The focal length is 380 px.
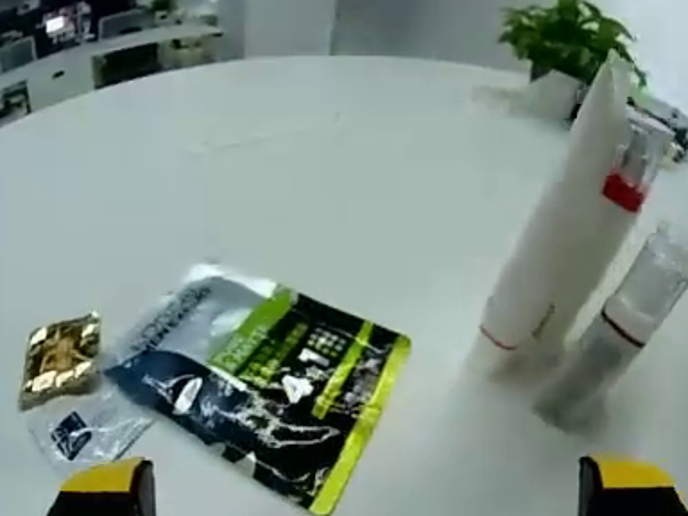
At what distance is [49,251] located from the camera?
0.865 ft

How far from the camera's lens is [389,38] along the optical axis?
106.76 inches

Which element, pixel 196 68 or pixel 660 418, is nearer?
pixel 660 418

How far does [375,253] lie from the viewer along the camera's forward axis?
11.44 inches

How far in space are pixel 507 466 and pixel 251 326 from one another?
16.8 cm

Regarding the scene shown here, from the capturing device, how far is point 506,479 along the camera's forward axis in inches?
6.25

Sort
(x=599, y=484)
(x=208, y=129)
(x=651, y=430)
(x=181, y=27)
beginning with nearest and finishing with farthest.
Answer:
(x=599, y=484)
(x=651, y=430)
(x=208, y=129)
(x=181, y=27)

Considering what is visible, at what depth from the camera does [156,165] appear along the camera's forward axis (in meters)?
0.386

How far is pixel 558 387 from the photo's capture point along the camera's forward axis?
17.6 centimetres

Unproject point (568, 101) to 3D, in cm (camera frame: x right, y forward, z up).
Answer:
(55.2, 77.2, 41.1)

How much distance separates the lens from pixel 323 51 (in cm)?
265.8

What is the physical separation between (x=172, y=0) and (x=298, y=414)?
214.35 inches

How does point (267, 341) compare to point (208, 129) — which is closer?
point (267, 341)

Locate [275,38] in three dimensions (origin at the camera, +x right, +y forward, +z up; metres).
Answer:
(-0.489, 2.322, 1.556)

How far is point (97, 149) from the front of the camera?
427 mm

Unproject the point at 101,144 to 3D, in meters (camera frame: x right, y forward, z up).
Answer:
(-0.341, 0.440, 0.170)

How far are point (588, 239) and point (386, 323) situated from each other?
0.132 m

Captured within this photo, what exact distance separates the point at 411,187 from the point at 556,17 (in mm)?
771

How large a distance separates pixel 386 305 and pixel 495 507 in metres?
0.144

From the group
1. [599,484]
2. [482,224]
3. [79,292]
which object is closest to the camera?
[599,484]

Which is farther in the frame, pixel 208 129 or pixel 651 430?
pixel 208 129

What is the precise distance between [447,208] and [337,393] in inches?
9.01

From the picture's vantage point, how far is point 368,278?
26.8cm
